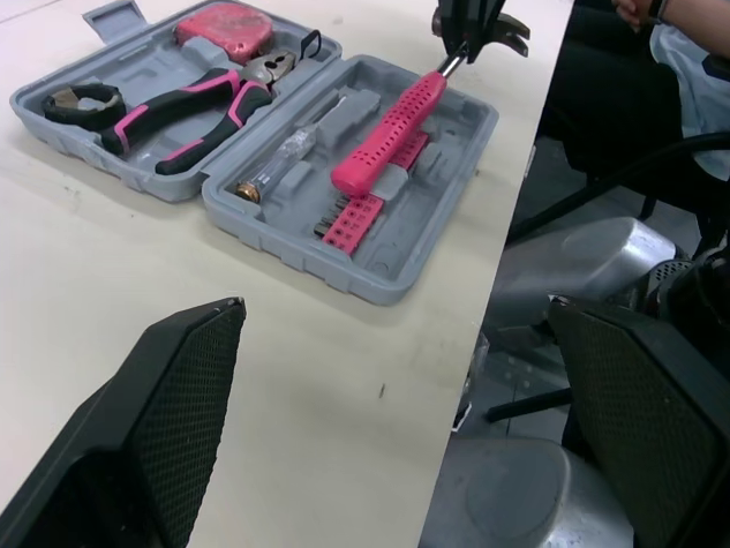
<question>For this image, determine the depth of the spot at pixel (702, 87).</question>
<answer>81.2 centimeters</answer>
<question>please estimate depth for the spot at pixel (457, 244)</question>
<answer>26.4 centimeters</answer>
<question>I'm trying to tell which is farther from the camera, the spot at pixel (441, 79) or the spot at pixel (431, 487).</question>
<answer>the spot at pixel (441, 79)</answer>
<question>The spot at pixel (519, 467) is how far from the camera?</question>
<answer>26.4 centimeters</answer>
